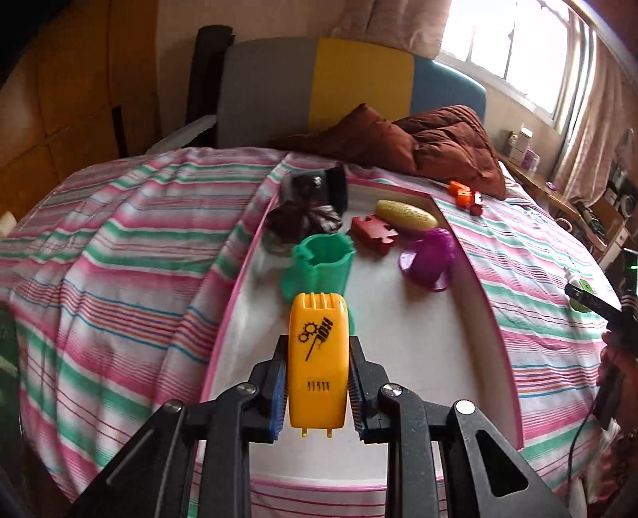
Give the pixel coordinates of the purple cup.
Answer: (429, 259)
Find a pink-rimmed box and give the pixel.
Answer: (399, 339)
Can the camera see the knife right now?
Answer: no
Is the surface at (418, 267) out past 20 inches from the camera?
Answer: no
Locate a green cup and estimate the distance from the camera (inches).
Answer: (319, 271), 5 inches
Say the depth of the red puzzle-shaped block. In inches, please. A rough figure will do.
Answer: 9 inches
